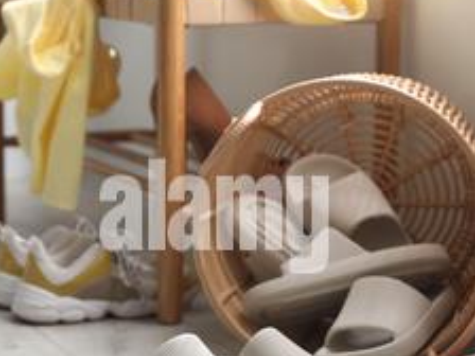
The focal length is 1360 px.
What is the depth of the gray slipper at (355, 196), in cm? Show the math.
Edges: (286, 200), (409, 239)
Actual size parallel to the image plane ≈ 18.9 cm
Size in pixels = sqrt((409 - 286)^2 + (239 - 200)^2) = 129 px
Distance from the camera = focal length * actual size / size in pixels = 1360 * 18.9 / 129 = 199.3 cm
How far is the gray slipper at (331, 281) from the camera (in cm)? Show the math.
Edges: (242, 311), (445, 248)
Actual size parallel to the image plane ≈ 28.8 cm
Size in pixels = sqrt((445 - 242)^2 + (311 - 248)^2) = 213 px
Distance from the camera = focal length * actual size / size in pixels = 1360 * 28.8 / 213 = 183.9 cm
